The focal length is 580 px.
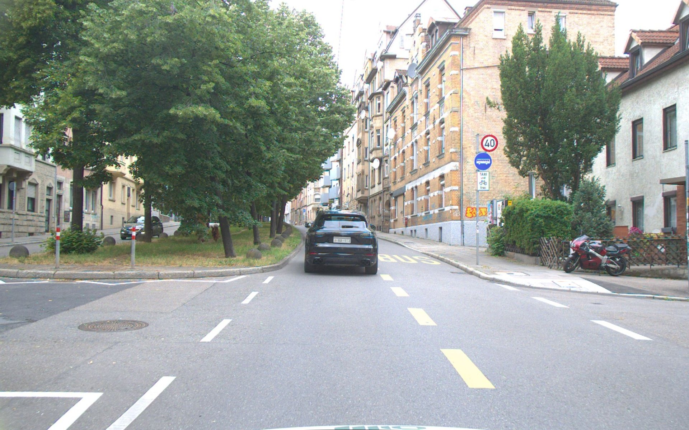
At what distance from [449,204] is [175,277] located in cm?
2315

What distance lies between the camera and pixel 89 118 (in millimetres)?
16670

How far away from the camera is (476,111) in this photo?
3373cm

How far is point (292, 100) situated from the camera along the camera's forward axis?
2289cm

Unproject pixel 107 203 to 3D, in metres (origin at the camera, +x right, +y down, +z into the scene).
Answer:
(-21.16, -0.68, 50.50)

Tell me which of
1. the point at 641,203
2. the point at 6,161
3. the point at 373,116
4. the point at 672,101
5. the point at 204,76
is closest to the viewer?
the point at 204,76

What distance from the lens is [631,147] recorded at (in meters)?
24.4

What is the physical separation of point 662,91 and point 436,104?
16566 millimetres

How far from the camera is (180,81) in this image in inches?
627

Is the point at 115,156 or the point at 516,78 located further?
the point at 516,78

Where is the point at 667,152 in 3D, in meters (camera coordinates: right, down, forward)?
(11.94, -2.13, 21.81)

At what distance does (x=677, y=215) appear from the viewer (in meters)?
21.5

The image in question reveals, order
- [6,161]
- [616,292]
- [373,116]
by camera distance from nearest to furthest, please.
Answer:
[616,292], [6,161], [373,116]

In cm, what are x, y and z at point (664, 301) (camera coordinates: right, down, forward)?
(691, 190, 1273)

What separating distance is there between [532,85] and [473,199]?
1193 centimetres

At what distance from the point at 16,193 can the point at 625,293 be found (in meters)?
32.9

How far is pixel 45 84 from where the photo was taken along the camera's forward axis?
56.7 ft

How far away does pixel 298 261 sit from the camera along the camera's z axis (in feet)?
64.0

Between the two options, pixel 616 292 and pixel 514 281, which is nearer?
pixel 616 292

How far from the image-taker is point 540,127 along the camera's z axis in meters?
23.4

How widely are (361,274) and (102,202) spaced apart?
3991cm

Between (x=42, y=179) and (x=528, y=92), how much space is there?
30.5 meters

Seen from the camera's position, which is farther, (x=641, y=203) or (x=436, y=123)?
(x=436, y=123)
